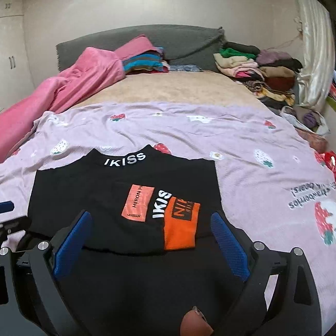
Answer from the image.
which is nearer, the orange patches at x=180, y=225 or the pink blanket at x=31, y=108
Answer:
The orange patches.
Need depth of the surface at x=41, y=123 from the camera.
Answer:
Roughly 0.514 m.
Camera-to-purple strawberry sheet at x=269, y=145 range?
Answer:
Roughly 0.432 m.
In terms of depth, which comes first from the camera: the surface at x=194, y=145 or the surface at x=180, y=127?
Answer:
The surface at x=194, y=145.
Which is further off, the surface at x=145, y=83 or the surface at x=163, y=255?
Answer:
The surface at x=145, y=83.
